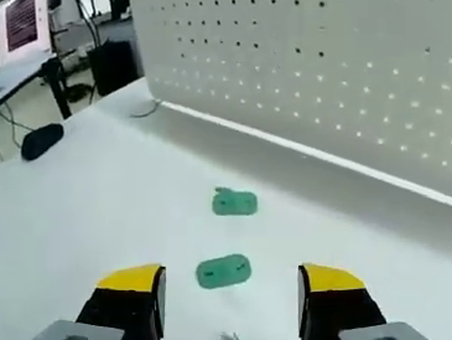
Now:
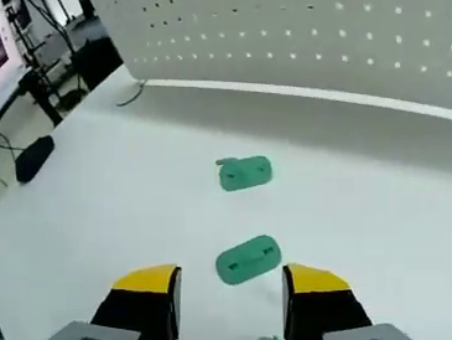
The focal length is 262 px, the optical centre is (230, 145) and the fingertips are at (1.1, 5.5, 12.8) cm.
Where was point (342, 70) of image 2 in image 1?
[334, 136]
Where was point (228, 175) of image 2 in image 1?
[221, 202]
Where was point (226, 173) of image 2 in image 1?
[219, 199]
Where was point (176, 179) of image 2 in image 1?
[173, 195]
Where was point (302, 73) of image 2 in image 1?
[299, 131]
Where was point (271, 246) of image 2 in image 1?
[244, 263]
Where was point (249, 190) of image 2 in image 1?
[235, 217]
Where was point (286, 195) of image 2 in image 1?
[267, 228]
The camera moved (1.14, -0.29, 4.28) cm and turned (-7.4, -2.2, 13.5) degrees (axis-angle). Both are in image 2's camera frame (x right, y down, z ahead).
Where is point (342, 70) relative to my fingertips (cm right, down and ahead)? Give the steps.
Match in image 1: (334, 136)
Lens distortion: too large to triangulate
Depth ≈ 22.6 cm
Right of the camera ≈ 10.6 cm
Down from the camera ≈ -7.2 cm
Offset = (right, down, depth) - fingertips = (10.6, -7.2, 22.6) - (1.1, 5.5, 12.8) = (9.5, -12.7, 9.8) cm
Would the fingertips close on that exact spot? no
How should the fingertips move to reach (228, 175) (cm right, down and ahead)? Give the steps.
Match in image 1: (221, 202)
Lens distortion: too large to triangulate
Depth ≈ 21.7 cm
Right of the camera = (x - centre x) × depth / focal length = (228 - 230) × 21.7 / 262 = -0.2 cm
Down from the camera = (y - centre y) × depth / focal length = (175 - 145) × 21.7 / 262 = 2.5 cm
Offset = (right, down, depth) - fingertips = (-0.2, 2.5, 21.7) - (1.1, 5.5, 12.8) = (-1.3, -3.0, 8.9) cm
Would the fingertips close on that exact spot? no
